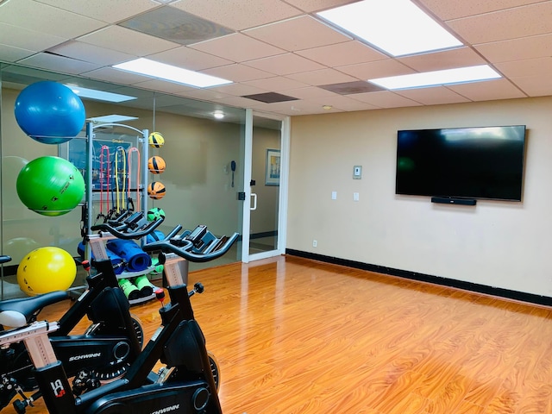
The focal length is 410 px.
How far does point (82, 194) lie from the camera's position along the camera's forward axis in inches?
149

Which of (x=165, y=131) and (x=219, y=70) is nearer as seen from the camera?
(x=219, y=70)

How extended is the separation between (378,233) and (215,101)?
3140 millimetres

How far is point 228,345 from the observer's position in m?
3.50

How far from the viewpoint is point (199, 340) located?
2.20 meters

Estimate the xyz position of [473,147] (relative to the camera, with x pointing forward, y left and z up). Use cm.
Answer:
(526, -253, 76)

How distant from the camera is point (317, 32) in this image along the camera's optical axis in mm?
2938

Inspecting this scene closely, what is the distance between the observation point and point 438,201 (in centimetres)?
559

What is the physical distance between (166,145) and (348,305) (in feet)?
10.2

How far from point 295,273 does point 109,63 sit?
370 cm

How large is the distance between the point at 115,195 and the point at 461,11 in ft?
13.2

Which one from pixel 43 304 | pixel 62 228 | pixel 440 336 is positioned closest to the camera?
pixel 43 304

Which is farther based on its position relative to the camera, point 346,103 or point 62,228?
point 346,103

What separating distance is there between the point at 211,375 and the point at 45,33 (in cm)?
284

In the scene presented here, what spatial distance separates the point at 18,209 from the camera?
427 cm

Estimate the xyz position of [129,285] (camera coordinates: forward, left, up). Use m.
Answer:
(4.42, 1.57, -0.85)

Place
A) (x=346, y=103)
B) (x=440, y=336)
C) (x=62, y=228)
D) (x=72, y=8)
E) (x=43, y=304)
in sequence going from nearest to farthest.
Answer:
(x=43, y=304) → (x=72, y=8) → (x=440, y=336) → (x=62, y=228) → (x=346, y=103)

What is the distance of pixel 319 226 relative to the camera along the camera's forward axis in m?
6.98

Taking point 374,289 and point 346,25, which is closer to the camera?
point 346,25

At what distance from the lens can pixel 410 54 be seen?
340 cm

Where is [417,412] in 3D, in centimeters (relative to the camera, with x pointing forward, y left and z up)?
(262, -90, -131)

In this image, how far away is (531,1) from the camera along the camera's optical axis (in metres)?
2.32

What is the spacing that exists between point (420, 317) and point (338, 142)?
3.23m
